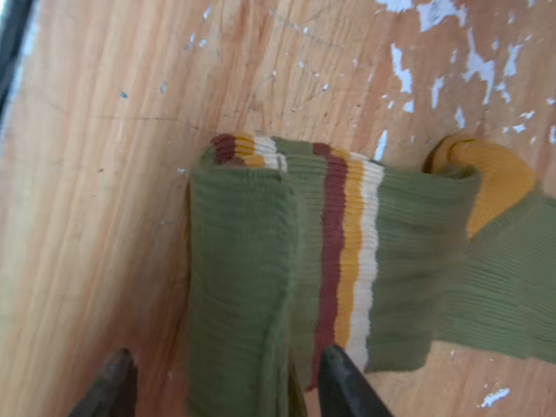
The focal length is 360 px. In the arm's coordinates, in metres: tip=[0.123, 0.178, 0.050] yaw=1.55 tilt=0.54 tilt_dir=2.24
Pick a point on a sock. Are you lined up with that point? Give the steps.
Sock: at (548, 298)
Spot straight below the gripper: (181, 298)
Error right in the image ≈ 0.218 m
Error up in the image ≈ -0.042 m
Image right, in the arm's axes = (cos(yaw), sin(yaw)) = (cos(1.55), sin(1.55)) = (0.021, 1.000)
Image up, in the arm's axes = (-sin(yaw), cos(yaw)) = (-1.000, 0.021)
Move = error right · image right + error up · image up = 0.218 · (0.021, 1.000) + (-0.042) · (-1.000, 0.021) = (0.047, 0.217) m
New position = tip + move = (0.123, 0.178) + (0.047, 0.217) = (0.170, 0.395) m
Distance to move = √(0.047² + 0.217²) = 0.222 m
Lined up (within 0.02 m)? 0.222 ≥ 0.02, so no
